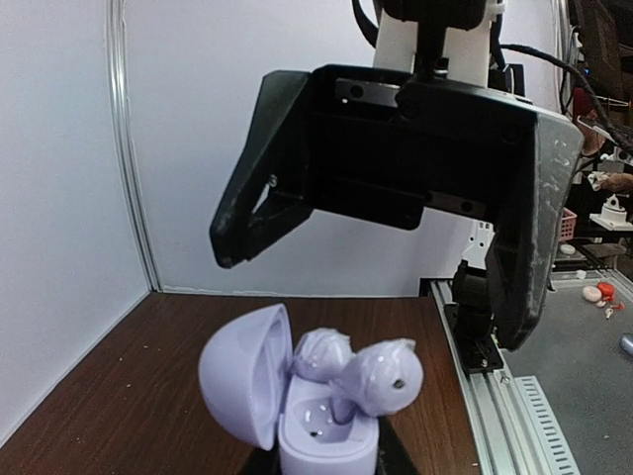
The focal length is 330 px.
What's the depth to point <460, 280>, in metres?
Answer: 0.487
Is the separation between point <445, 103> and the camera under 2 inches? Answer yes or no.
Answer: no
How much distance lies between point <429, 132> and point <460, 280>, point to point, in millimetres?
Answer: 418
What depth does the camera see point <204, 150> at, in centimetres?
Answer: 70.4
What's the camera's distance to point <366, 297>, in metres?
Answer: 0.717
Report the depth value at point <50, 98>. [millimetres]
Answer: 465
